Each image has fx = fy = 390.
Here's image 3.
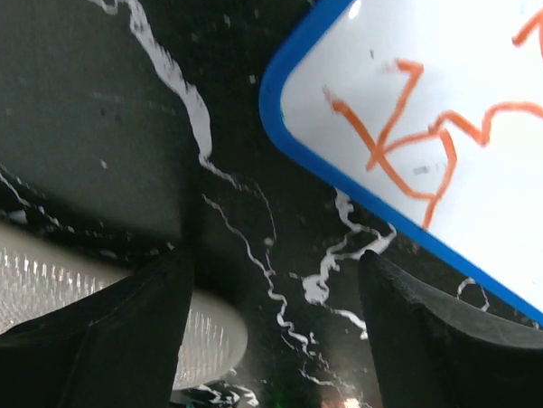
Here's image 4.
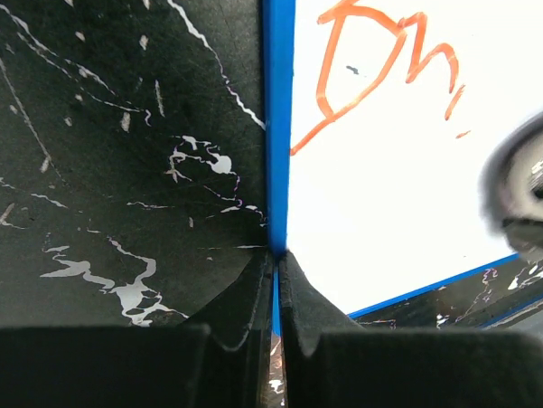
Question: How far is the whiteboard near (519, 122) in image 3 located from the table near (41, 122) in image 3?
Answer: 139 millimetres

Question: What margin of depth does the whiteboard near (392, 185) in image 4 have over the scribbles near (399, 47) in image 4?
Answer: 43 millimetres

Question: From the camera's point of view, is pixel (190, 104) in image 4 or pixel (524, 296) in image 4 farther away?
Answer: Pixel (524, 296) in image 4

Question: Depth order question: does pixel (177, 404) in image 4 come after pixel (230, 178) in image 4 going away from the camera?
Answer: No

